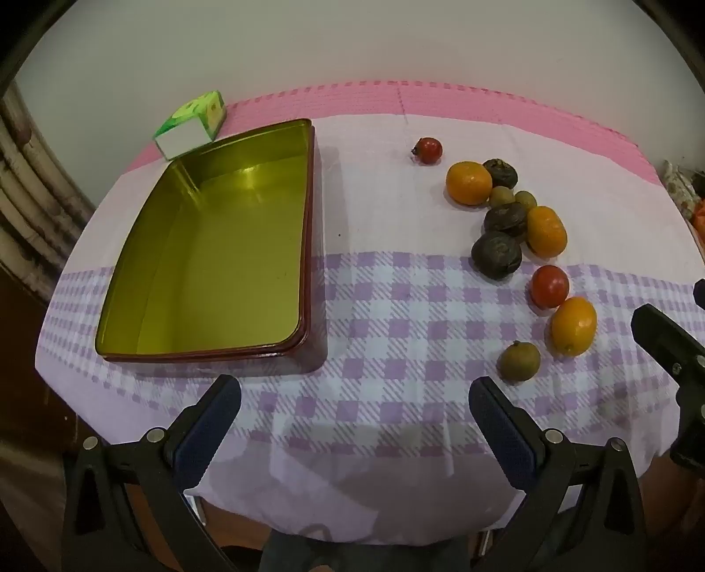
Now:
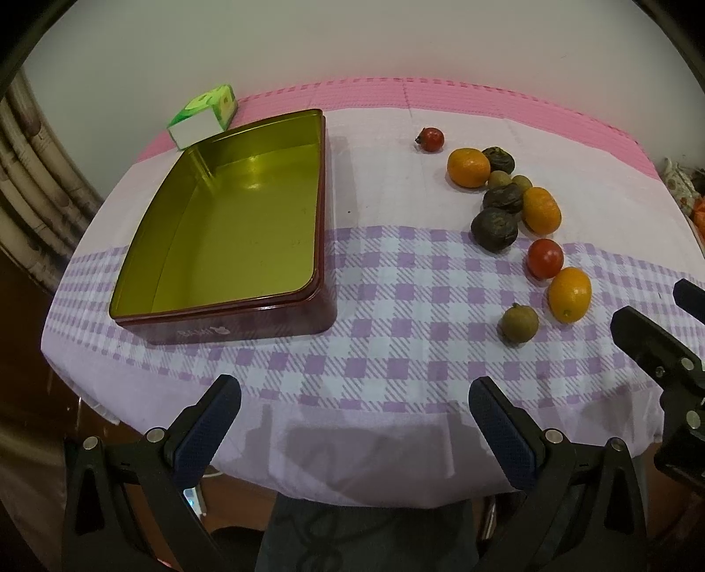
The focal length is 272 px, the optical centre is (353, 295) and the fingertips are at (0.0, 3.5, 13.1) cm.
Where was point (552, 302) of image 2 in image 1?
[555, 334]
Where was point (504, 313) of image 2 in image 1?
[504, 350]
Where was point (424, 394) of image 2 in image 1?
[419, 437]
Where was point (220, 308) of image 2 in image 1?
[205, 354]
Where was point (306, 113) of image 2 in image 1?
[294, 123]
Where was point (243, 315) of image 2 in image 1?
[230, 360]
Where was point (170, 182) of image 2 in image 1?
[154, 199]
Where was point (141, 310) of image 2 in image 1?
[127, 350]
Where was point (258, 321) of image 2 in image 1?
[246, 362]
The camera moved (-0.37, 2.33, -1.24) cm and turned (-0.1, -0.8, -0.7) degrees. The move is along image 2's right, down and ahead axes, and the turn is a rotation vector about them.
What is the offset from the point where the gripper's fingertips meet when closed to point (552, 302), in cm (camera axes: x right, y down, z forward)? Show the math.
Same point in image 1: (555, 334)
Lens distortion: too large to triangulate
Depth by eye ≈ 15.9 cm
Right of the camera ≈ 14.5 cm
Down from the camera ≈ 0.4 cm
From the fingertips = (right, down, depth) - fingertips = (14.5, 0.4, 15.9) - (0.0, 3.5, 13.1) = (14.5, -3.1, 2.8) cm
Between the fingers? no
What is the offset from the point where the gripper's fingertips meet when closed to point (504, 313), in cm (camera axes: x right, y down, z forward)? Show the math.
Same point in image 1: (504, 350)
Lens distortion: too large to triangulate
Depth by eye ≈ 16.6 cm
Right of the camera ≈ 10.4 cm
Down from the camera ≈ 1.2 cm
From the fingertips = (right, down, depth) - fingertips = (10.4, 1.2, 16.6) - (0.0, 3.5, 13.1) = (10.4, -2.3, 3.5) cm
Between the fingers? no
